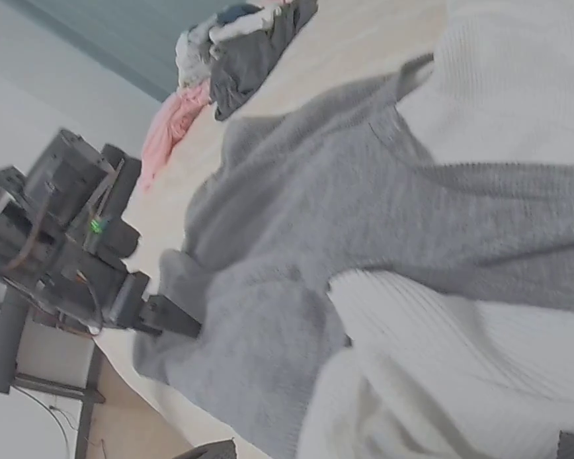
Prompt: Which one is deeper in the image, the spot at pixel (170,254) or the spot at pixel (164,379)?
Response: The spot at pixel (170,254)

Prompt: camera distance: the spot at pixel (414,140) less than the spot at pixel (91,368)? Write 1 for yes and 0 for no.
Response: 1

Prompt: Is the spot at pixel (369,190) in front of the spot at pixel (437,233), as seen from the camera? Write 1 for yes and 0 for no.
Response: 0

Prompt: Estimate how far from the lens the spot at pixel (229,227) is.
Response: 36.5 cm

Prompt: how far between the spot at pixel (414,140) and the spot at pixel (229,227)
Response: 21.9 cm

